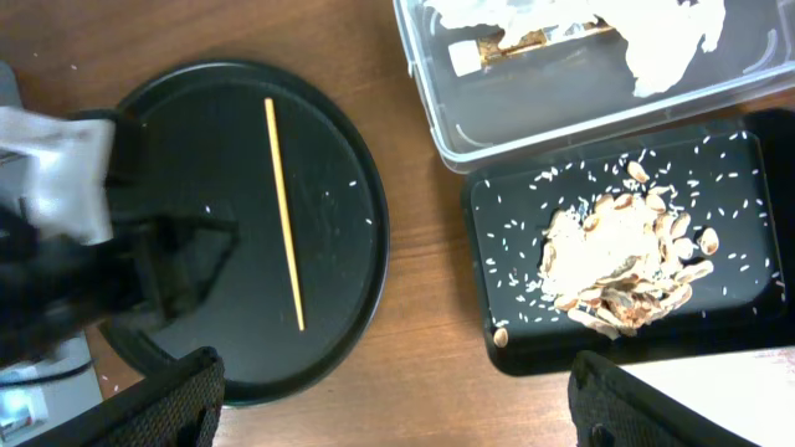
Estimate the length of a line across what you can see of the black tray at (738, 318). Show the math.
Physical span: about 19.5 cm
Opposite edges: (626, 138), (651, 359)
Span in pixels = sqrt((651 - 626)^2 + (359 - 138)^2) = 222 px
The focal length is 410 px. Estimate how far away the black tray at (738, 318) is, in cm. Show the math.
Distance from the camera = focal length * physical span / span in pixels = 410 * 19.5 / 222 = 36.0 cm
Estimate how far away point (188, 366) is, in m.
0.081
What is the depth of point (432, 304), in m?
0.400
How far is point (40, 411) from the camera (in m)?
0.415
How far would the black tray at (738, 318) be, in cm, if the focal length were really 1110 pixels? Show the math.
Distance from the camera = focal length * physical span / span in pixels = 1110 * 19.5 / 222 = 97.5 cm
